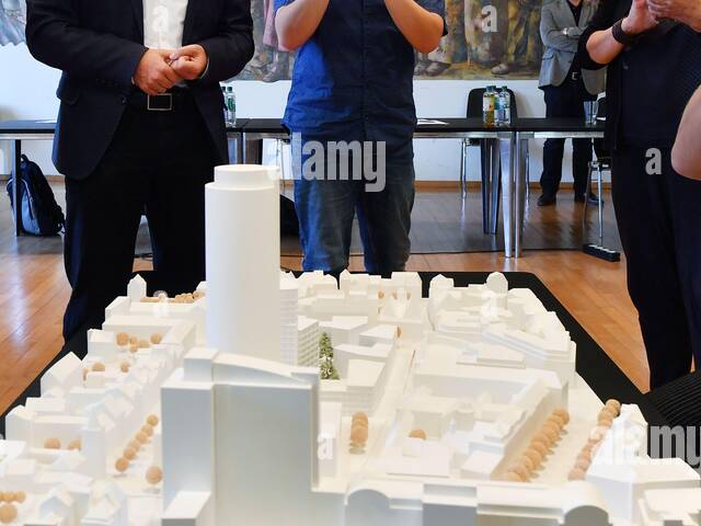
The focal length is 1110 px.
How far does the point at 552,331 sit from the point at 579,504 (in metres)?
0.92

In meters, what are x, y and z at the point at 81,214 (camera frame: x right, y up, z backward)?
(-0.75, 0.14, -3.07)

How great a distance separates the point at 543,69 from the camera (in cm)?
976

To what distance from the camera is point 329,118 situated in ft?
11.6

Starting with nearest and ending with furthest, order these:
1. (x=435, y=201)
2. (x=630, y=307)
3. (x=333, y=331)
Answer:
1. (x=333, y=331)
2. (x=630, y=307)
3. (x=435, y=201)

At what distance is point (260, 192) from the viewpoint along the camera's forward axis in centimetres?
153

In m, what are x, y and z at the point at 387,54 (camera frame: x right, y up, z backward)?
(0.12, 0.67, -3.57)

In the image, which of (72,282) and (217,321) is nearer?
(217,321)

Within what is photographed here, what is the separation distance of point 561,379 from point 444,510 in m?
0.73

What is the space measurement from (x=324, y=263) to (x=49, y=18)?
1.12 m

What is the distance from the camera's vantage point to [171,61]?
116 inches

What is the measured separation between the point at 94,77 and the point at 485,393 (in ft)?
5.53

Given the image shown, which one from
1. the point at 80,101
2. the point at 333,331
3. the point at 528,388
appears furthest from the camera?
the point at 80,101

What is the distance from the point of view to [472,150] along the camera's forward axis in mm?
10827

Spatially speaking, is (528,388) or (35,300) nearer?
(528,388)

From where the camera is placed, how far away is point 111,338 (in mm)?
2087

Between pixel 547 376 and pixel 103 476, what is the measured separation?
2.46 feet

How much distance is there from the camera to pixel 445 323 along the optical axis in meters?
2.23

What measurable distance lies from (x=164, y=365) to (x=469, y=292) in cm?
80

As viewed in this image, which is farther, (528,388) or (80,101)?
(80,101)

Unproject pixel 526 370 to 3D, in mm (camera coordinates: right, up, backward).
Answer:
(301, -184, -1919)

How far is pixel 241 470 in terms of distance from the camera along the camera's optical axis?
136 centimetres

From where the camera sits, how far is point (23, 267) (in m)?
6.90
